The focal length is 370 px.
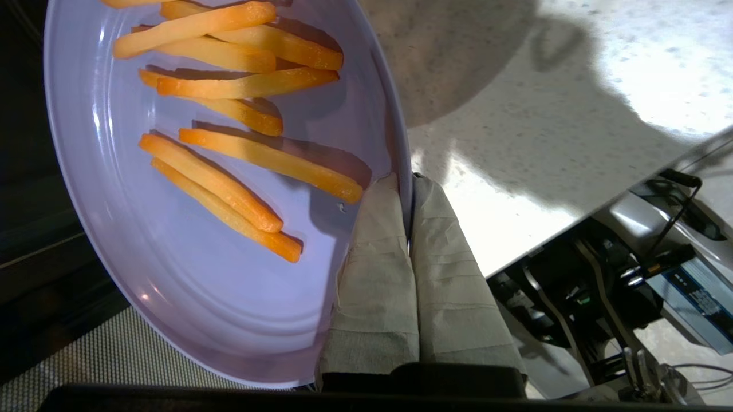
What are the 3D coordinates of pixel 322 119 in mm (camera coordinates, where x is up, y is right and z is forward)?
(34, -18, 144)

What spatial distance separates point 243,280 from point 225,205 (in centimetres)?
3.8

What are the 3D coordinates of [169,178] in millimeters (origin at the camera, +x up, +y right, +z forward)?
(14, -98, 182)

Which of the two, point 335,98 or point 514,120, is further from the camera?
point 514,120

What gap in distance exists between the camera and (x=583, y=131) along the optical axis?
20.2 cm

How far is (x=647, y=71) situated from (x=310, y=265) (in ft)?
0.615

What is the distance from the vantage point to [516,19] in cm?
19.3

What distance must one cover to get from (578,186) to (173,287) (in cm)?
22.8

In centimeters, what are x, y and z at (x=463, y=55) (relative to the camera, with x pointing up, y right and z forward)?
(8.8, 5.5, 21.3)

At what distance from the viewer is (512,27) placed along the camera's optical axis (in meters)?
0.195

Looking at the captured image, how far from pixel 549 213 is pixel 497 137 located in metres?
0.058

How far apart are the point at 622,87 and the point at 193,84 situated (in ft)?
0.680

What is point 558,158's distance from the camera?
0.699ft

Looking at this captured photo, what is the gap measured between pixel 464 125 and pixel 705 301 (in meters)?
0.773

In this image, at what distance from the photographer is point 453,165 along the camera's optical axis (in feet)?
0.791

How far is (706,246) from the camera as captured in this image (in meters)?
0.703

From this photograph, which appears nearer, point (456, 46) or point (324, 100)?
point (324, 100)

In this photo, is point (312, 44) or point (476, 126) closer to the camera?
point (312, 44)

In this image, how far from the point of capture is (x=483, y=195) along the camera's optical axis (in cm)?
24.2

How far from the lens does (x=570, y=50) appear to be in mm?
189

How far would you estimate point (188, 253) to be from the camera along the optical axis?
0.186m
